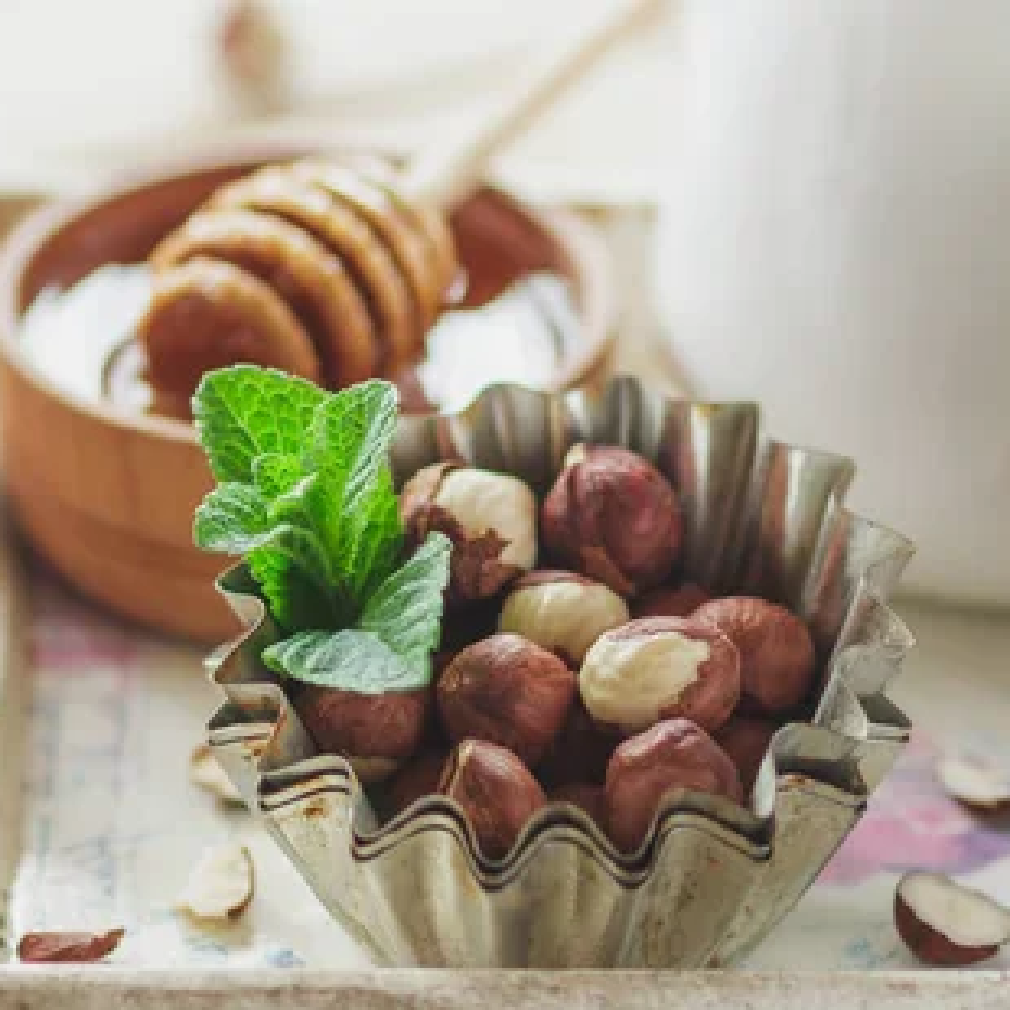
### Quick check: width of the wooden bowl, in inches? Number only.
3

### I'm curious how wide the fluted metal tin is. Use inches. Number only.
3

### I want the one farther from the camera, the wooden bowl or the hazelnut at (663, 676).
wooden bowl

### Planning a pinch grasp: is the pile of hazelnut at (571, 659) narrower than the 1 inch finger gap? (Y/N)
N

